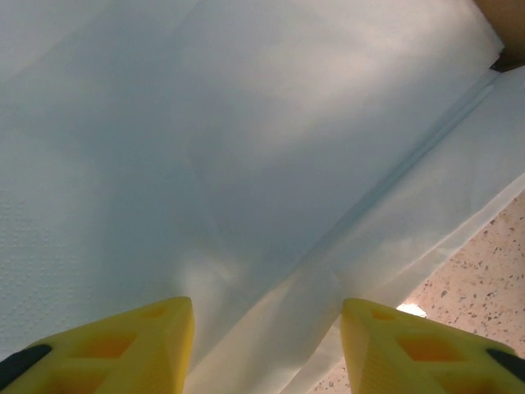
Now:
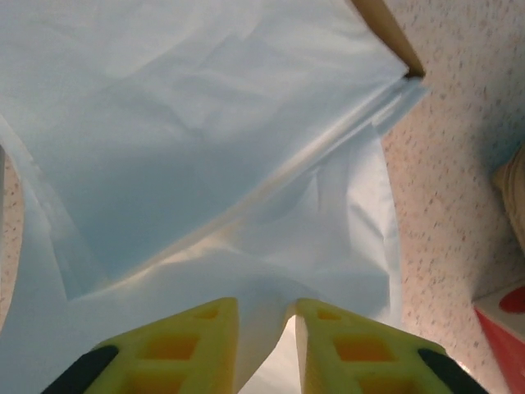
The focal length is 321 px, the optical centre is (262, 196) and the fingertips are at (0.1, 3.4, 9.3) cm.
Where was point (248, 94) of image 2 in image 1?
[259, 97]
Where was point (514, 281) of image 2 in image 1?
out of view
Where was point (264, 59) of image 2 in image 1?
[285, 30]
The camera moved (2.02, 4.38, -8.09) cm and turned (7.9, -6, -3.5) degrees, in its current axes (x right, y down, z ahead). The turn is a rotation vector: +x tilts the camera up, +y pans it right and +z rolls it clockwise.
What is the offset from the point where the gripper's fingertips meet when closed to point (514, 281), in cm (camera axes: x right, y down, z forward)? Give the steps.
In image 1: out of view, so can't triangulate
Estimated depth ~ 24.4 cm
Right of the camera ~ 19.5 cm
Down from the camera ~ 6.5 cm
From the fingertips = (right, down, depth) - fingertips = (19.5, 6.5, 24.4) - (0.1, 3.4, 9.3) = (19.4, 3.1, 15.1) cm
Would the fingertips close on that exact spot? no
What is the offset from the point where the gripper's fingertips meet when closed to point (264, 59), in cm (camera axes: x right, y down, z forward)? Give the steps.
In image 1: (285, 30)
Lens distortion: small
With the camera's turn undone = (285, 30) rotated by (-7.9, 6, 3.5) degrees = (325, 83)
Parallax in x = 325 - 264 = 61 px
Pixels from centre = 325 - 262 = 63 px
Depth = (focal length * move right - pixels from centre * move ahead) / parallax = (321 * 2.02 - 63 * (-8.09)) / 61 = (648.42 - (-509.67)) / 61 = 1158.09 / 61 = 19.0 cm
Right of the camera = (x - centre x) * depth / focal length = (264 - 262) * 19.0 / 321 = 0.1 cm
Down from the camera = (y - centre y) * depth / focal length = (59 - 196) * 19.0 / 321 = -8.1 cm
From the fingertips = (right, down, depth) - fingertips = (0.1, -8.1, 19.0) - (0.1, 3.4, 9.3) = (0.0, -11.5, 9.7) cm
Would the fingertips close on that exact spot? no
